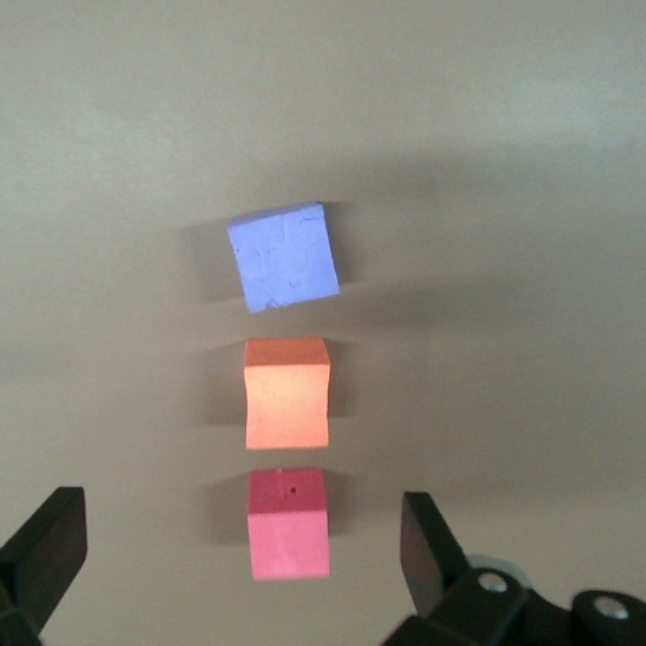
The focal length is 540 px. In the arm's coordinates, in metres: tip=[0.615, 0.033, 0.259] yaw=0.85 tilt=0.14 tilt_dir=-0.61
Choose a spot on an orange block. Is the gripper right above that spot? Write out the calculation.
Orange block: at (284, 370)
Spot straight below the gripper: (259, 322)
Error right in the image ≈ 0.018 m
Error up in the image ≈ -0.021 m
Image right, in the arm's axes = (cos(yaw), sin(yaw)) = (cos(0.85), sin(0.85)) = (0.660, 0.751)
Image up, in the arm's axes = (-sin(yaw), cos(yaw)) = (-0.751, 0.660)
Move = error right · image right + error up · image up = 0.018 · (0.660, 0.751) + (-0.021) · (-0.751, 0.660) = (0.028, 0.000) m
New position = tip + move = (0.615, 0.033) + (0.028, 0.000) = (0.643, 0.033) m
Distance to move = √(0.028² + 0.000²) = 0.028 m
Lined up (within 0.02 m)? 0.028 ≥ 0.02, so no
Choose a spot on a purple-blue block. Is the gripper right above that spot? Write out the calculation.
Purple-blue block: at (281, 245)
Spot straight below the gripper: (259, 322)
Error right in the image ≈ 0.017 m
Error up in the image ≈ 0.066 m
Image right, in the arm's axes = (cos(yaw), sin(yaw)) = (cos(0.85), sin(0.85)) = (0.660, 0.751)
Image up, in the arm's axes = (-sin(yaw), cos(yaw)) = (-0.751, 0.660)
Move = error right · image right + error up · image up = 0.017 · (0.660, 0.751) + 0.066 · (-0.751, 0.660) = (-0.038, 0.056) m
New position = tip + move = (0.615, 0.033) + (-0.038, 0.056) = (0.577, 0.089) m
Distance to move = √((-0.038)² + 0.056²) = 0.068 m
Lined up (within 0.02 m)? 0.068 ≥ 0.02, so no
